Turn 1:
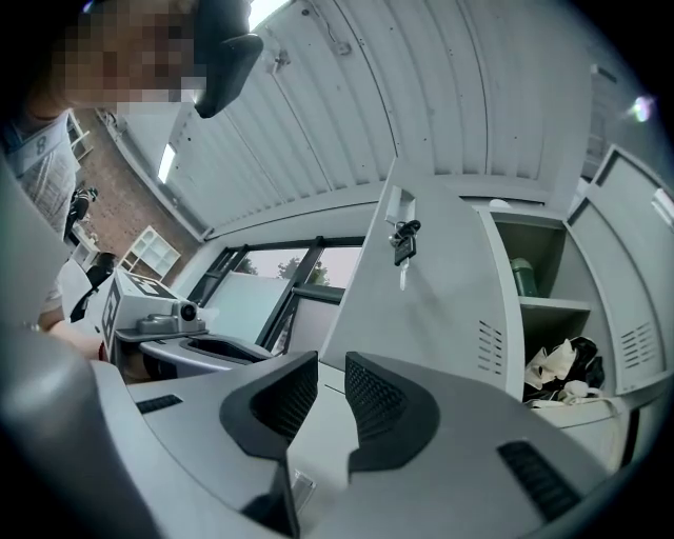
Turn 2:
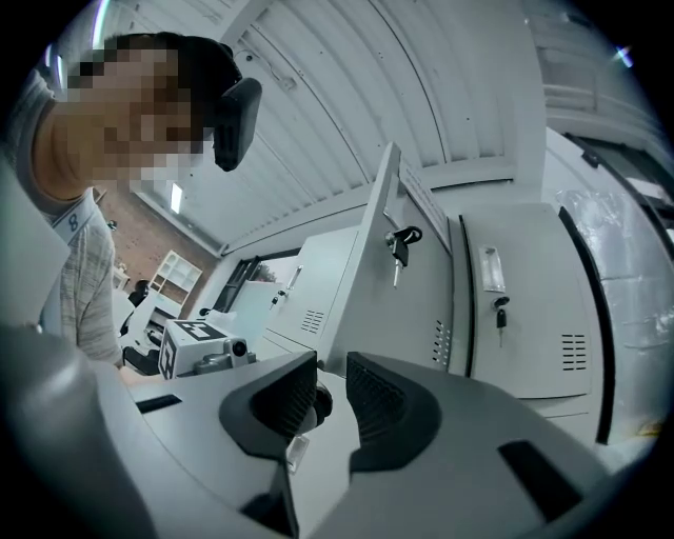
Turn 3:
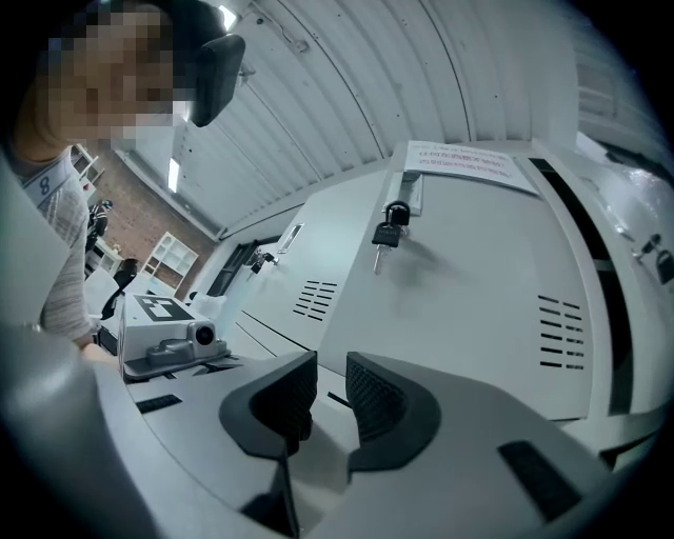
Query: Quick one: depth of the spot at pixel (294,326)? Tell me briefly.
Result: The camera is 0.8 feet from the spot at pixel (294,326).
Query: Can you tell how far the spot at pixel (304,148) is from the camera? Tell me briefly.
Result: The depth is 4.3 feet.
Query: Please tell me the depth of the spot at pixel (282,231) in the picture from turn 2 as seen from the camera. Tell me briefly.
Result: I'd estimate 7.1 feet.
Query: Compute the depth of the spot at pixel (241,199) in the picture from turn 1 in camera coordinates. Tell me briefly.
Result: About 7.0 feet from the camera.
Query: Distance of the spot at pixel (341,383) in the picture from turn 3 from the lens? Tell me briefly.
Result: The spot at pixel (341,383) in the picture from turn 3 sits about 0.5 feet away.
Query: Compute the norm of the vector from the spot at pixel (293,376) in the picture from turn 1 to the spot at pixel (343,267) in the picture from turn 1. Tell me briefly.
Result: That's roughly 4.8 feet.
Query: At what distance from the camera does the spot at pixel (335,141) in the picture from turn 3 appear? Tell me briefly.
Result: It's 3.9 feet away.
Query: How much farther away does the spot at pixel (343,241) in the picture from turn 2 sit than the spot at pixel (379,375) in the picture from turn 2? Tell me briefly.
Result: 1.6 feet farther.
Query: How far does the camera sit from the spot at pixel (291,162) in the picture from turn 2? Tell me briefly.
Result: 4.7 feet.
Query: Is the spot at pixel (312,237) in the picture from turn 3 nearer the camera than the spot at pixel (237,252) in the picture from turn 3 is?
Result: Yes.
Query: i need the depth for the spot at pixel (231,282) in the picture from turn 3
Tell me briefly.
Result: Maybe 8.6 feet.
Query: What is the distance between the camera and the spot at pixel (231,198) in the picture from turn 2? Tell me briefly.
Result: 7.2 feet or so.
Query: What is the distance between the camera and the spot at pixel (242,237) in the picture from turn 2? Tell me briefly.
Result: Looks like 10.7 feet.
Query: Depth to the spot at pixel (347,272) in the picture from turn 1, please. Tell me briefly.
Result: Around 4.8 feet.
